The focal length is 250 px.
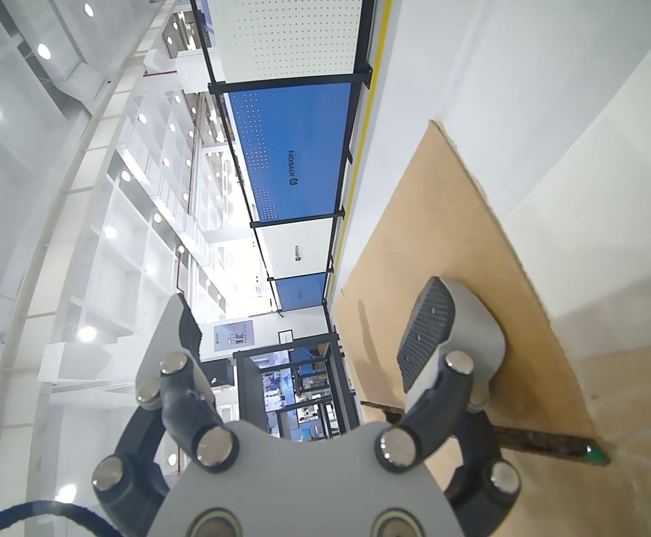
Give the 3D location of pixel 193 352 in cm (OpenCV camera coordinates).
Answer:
(-4.7, 3.2, 9.5)

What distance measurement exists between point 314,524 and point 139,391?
0.208ft

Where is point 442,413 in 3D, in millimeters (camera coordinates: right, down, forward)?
(33, 37, 62)

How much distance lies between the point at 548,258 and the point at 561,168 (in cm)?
7.5

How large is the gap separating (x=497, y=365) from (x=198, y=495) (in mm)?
87

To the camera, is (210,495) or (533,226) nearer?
(210,495)

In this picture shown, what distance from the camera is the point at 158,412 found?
2.96 inches

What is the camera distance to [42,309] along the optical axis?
8.352 feet

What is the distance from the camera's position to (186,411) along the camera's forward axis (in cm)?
6.6

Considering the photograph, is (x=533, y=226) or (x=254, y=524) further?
(x=533, y=226)

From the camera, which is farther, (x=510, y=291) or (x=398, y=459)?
(x=510, y=291)

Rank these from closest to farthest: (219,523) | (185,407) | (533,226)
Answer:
(219,523) < (185,407) < (533,226)

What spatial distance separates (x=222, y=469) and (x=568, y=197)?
26.9 cm

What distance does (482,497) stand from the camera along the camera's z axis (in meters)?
0.057

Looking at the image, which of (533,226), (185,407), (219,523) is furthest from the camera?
(533,226)

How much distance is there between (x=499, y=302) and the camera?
80 mm

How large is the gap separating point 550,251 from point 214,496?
27.5cm

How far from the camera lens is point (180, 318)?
9.7 centimetres

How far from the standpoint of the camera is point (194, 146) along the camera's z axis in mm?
5587

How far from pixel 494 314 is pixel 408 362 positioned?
35 millimetres

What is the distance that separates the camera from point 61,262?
8.983 feet

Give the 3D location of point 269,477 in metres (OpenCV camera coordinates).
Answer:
(-0.010, 0.046, 0.053)

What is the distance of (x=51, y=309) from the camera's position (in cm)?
255.4
